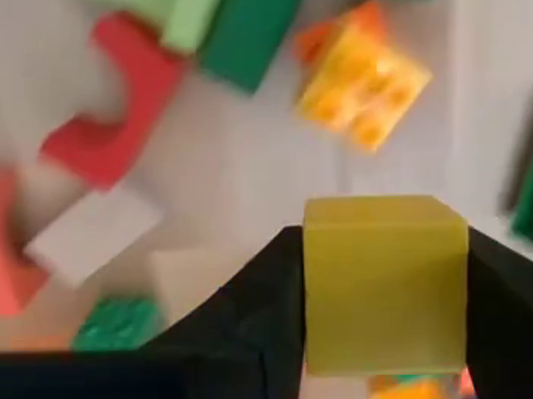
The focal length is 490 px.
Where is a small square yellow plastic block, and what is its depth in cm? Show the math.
Position in the image: (366, 84)
Endpoints: (334, 129), (389, 47)
Apparent size = sqrt((389 - 334)^2 + (129 - 47)^2) = 99 px
Real size: about 3.1 cm
Distance = focal length * real size / apparent size = 490 * 3.1 / 99 = 15.3 cm
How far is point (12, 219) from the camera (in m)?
0.232
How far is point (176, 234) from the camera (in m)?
0.232
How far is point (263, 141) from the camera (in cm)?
21.1
